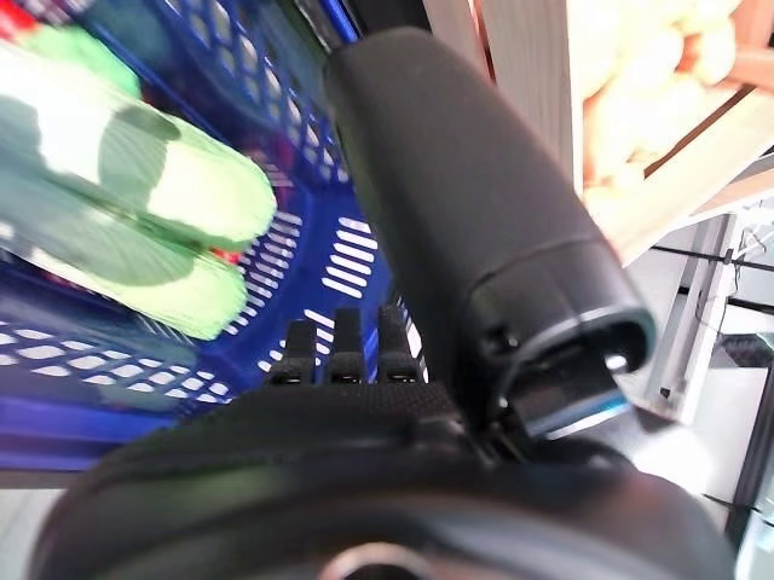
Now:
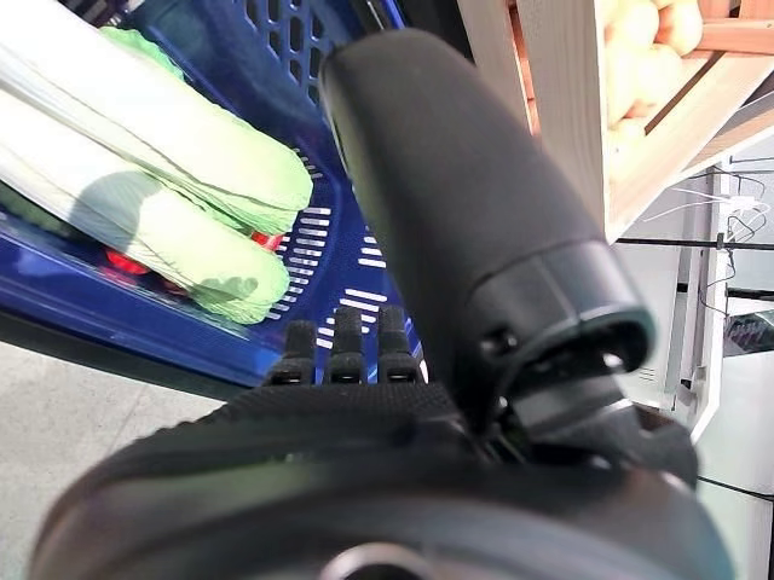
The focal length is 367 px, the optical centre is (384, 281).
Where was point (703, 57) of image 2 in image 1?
[730, 89]
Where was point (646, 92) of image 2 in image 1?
[647, 142]
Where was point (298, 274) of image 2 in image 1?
[259, 288]
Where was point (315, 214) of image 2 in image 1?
[285, 222]
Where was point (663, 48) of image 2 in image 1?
[683, 79]
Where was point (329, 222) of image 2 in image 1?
[299, 234]
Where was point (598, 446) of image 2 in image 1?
on the gripper
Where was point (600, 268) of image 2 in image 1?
on the gripper
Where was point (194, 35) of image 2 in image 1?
[145, 33]
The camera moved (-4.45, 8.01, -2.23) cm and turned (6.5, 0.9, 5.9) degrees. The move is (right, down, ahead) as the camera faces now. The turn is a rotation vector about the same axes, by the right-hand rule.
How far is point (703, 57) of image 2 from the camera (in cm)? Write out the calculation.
Match in image 1: (730, 89)
Lens distortion: small
Without the rotation = (730, 89) rotated by (-6.5, -0.9, -5.9) degrees = (683, 110)
Parallax in y = 110 - 57 = 53 px
Pixels from centre = 110 - 281 = -171 px
Depth = (focal length * move down - pixels from centre * move ahead) / parallax = (367 * 8.01 - (-171) * (-2.23)) / 53 = (2939.67 - 381.33) / 53 = 2558.34 / 53 = 48.3 cm
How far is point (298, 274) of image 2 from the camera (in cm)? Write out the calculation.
Match in image 1: (259, 288)
Lens distortion: small
Without the rotation = (259, 288) rotated by (-6.5, -0.9, -5.9) degrees = (255, 343)
Parallax in y = 343 - 274 = 69 px
Pixels from centre = 343 - 281 = 62 px
Depth = (focal length * move down - pixels from centre * move ahead) / parallax = (367 * 8.01 - 62 * (-2.23)) / 69 = (2939.67 - (-138.26)) / 69 = 3077.93 / 69 = 44.6 cm
